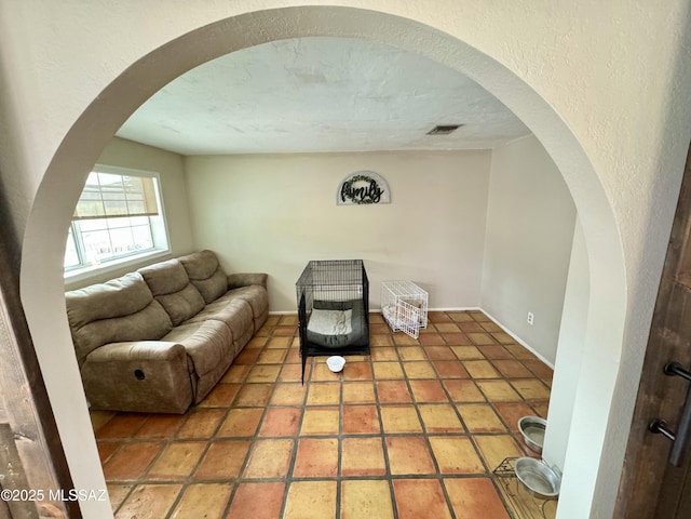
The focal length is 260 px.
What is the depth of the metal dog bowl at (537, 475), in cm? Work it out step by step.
Endpoints: (514, 462), (560, 489)
True size ≈ 28.4 cm
Size in pixels = √((560 - 514)² + (489 - 462)²) = 53 px
Depth = focal length · true size / size in pixels = 260 · 28.4 / 53 = 139.3 cm
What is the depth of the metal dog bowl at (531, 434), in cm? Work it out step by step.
Endpoints: (536, 416), (537, 453)
True size ≈ 23.9 cm
Size in pixels = √((537 - 536)² + (453 - 416)²) = 37 px
Depth = focal length · true size / size in pixels = 260 · 23.9 / 37 = 167.9 cm
